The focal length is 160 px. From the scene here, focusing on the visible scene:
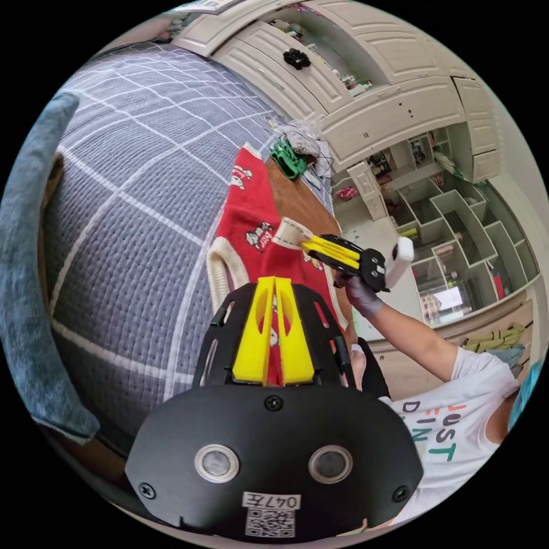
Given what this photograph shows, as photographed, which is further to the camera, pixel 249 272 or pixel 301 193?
pixel 301 193

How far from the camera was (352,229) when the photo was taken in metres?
3.202

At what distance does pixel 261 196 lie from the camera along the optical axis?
0.649 meters

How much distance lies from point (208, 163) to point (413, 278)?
3.005 m

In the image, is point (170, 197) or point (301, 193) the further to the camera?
point (301, 193)

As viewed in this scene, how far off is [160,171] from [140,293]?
357 millimetres

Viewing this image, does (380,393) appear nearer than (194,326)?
No

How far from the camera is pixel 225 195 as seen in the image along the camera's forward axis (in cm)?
51.6

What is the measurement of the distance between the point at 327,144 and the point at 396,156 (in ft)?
7.777

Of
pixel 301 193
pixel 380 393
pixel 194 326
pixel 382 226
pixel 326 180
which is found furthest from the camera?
pixel 382 226

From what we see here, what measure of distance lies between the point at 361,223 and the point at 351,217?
33.4cm

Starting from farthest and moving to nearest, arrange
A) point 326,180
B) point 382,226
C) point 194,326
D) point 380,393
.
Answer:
1. point 382,226
2. point 326,180
3. point 380,393
4. point 194,326

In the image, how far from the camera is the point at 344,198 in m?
2.287

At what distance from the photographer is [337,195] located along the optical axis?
7.615 feet

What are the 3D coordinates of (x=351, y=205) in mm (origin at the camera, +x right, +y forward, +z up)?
(1742, 3269, 1689)

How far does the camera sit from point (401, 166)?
98.90 inches

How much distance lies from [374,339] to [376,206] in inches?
95.87

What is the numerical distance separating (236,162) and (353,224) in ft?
10.792

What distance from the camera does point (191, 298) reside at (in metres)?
0.335

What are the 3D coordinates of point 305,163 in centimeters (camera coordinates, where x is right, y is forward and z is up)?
(27.4, 131.0, 111.5)

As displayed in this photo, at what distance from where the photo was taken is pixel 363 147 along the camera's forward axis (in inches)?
65.25

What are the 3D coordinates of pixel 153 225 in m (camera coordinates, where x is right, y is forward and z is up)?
(-0.290, 0.300, 0.126)

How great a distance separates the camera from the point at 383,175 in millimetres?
2771
